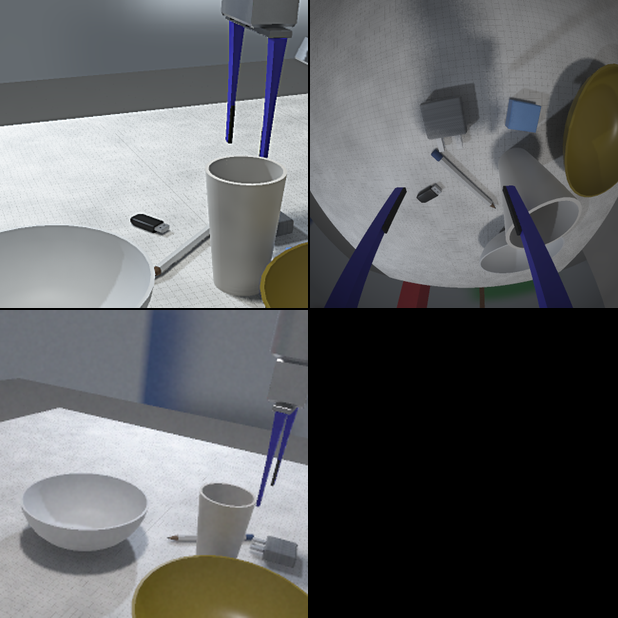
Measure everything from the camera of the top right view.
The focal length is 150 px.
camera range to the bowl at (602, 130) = 15.4 cm
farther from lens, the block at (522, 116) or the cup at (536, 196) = the block
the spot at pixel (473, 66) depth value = 13.9 cm
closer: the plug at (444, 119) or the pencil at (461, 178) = the plug
